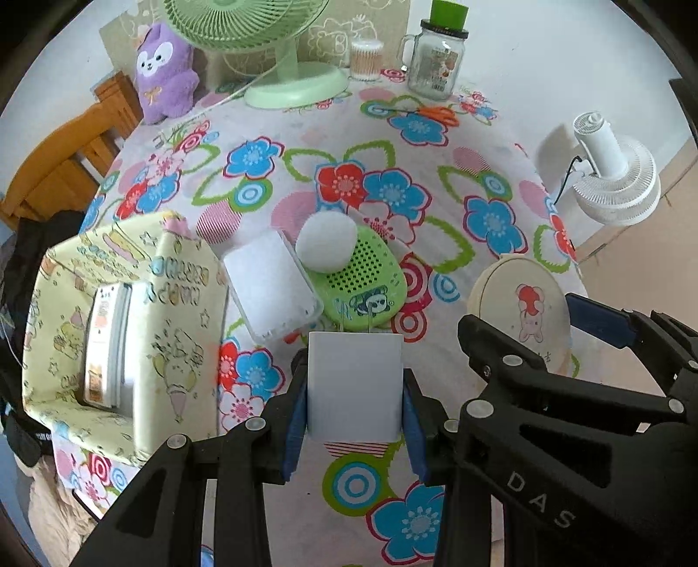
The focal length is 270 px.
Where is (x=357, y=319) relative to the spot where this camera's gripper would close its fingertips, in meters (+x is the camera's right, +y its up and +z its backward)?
(0.005, 0.023, -0.077)

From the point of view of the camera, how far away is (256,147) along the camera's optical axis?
0.914ft

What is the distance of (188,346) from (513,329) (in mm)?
190

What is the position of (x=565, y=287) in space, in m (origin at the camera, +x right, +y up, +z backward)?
(0.239, 0.019, -0.230)

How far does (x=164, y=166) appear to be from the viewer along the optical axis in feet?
0.908

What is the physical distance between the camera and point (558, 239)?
0.250 meters

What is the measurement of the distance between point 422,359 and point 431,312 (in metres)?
0.041

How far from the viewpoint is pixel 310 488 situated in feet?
0.560

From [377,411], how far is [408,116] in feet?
1.258

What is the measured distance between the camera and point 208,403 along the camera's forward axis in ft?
0.552

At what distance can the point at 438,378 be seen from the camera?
0.658 feet

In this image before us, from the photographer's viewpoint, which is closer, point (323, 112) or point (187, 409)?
point (187, 409)

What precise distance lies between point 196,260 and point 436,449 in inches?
6.97

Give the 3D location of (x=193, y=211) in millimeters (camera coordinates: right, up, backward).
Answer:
(-177, 103, -248)

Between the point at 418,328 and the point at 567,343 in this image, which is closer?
the point at 567,343

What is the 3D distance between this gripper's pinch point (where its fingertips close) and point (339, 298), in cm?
9.1

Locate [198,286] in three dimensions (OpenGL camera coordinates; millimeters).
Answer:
(-106, 12, -163)

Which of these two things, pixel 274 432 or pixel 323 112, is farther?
pixel 323 112

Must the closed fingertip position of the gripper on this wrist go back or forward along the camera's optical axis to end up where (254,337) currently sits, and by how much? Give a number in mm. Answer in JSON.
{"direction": "forward", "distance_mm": 49}

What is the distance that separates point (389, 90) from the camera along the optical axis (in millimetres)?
336

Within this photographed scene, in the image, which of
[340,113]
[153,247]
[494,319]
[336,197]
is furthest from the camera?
[340,113]

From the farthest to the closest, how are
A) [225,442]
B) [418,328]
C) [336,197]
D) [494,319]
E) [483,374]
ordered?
[336,197] → [418,328] → [494,319] → [483,374] → [225,442]

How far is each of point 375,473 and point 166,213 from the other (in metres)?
0.235

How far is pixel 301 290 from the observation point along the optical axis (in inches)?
7.52

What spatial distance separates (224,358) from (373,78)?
49.2cm

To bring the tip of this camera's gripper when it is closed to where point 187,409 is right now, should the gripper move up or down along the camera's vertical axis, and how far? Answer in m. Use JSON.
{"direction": "down", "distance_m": 0.032}

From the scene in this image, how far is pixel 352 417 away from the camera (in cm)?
9.9
